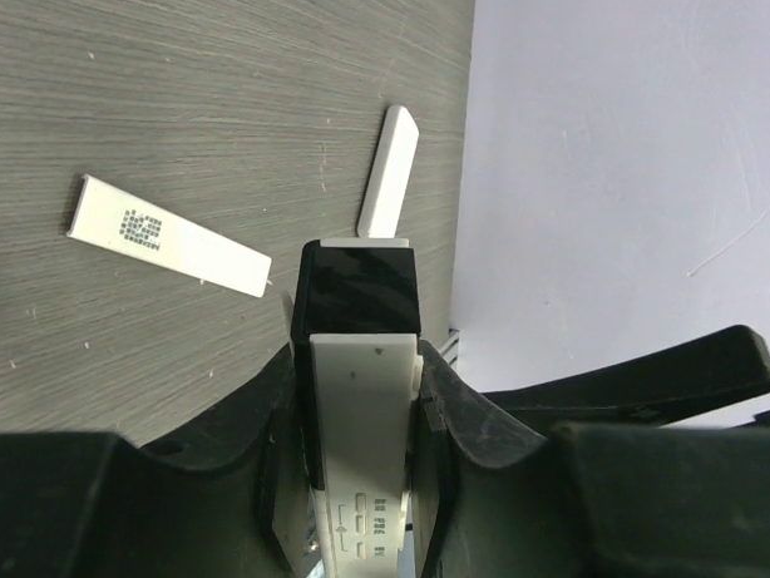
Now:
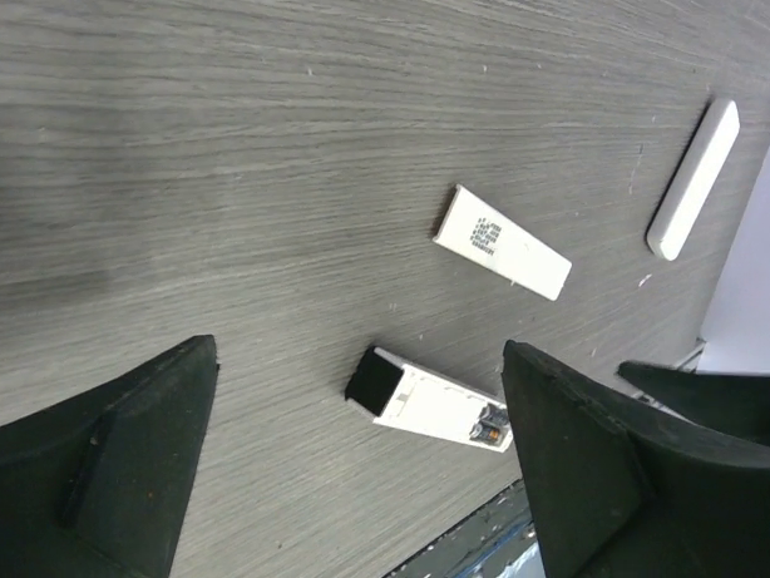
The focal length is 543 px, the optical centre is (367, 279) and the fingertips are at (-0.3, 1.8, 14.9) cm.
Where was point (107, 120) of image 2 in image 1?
out of view
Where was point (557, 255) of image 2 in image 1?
[249, 249]
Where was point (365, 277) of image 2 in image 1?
out of view
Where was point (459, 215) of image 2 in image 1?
[94, 207]
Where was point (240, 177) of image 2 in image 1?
out of view
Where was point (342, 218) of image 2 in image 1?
out of view
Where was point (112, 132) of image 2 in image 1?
out of view
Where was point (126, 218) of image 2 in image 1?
out of view
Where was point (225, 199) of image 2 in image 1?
out of view
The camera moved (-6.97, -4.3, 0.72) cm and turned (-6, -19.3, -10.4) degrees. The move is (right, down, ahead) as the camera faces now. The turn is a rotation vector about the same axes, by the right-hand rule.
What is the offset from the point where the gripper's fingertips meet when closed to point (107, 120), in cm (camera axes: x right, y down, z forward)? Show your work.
Match in image 1: out of view, so can't triangulate
Depth ≈ 14.4 cm
Right of the camera = (x - centre x) * depth / focal length = (107 - 367) * 14.4 / 543 = -6.9 cm
Down from the camera = (y - centre y) * depth / focal length = (120 - 279) * 14.4 / 543 = -4.2 cm
From the fingertips = (right, down, depth) - fingertips = (-6.9, -4.2, 14.4) - (-0.3, 1.8, 14.9) = (-6.6, -6.0, -0.5) cm
Between the fingers? no
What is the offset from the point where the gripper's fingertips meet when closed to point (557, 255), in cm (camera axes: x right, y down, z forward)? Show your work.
Match in image 1: (249, 249)
Lens distortion: small
Corrected for the turn = (249, 249) rotated by (6, 19.3, 10.4) degrees = (446, 188)
Disparity in x = 446 - 557 = -111 px
Pixels from centre = 446 - 367 = 79 px
Depth = (focal length * move right - pixels from centre * move ahead) / disparity = (543 * (-6.97) - 79 * 0.72) / (-111) = (-3784.71 - 56.88) / (-111) = -3841.59 / (-111) = 34.6 cm
Right of the camera = (x - centre x) * depth / focal length = (557 - 367) * 34.6 / 543 = 12.1 cm
Down from the camera = (y - centre y) * depth / focal length = (255 - 279) * 34.6 / 543 = -1.5 cm
From the fingertips = (right, down, depth) - fingertips = (12.1, -1.5, 34.6) - (-0.3, 1.8, 14.9) = (12.4, -3.3, 19.7) cm
Between the fingers? no
